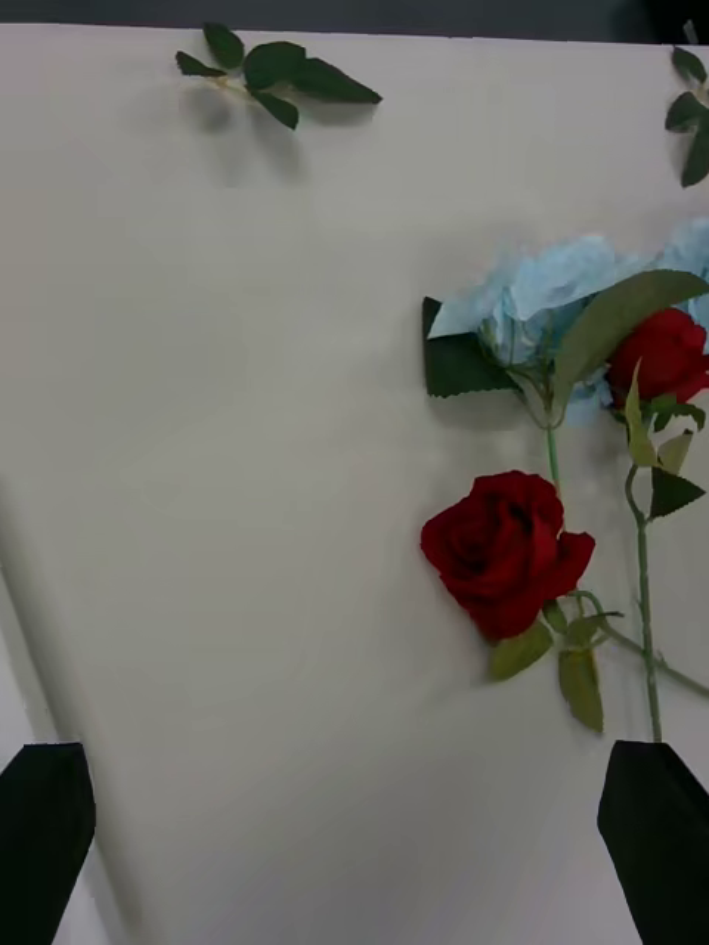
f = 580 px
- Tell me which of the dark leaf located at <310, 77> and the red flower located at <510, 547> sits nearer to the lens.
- The red flower
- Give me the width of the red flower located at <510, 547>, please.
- Approx. 79 millimetres
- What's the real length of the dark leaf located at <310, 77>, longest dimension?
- Approx. 48 millimetres
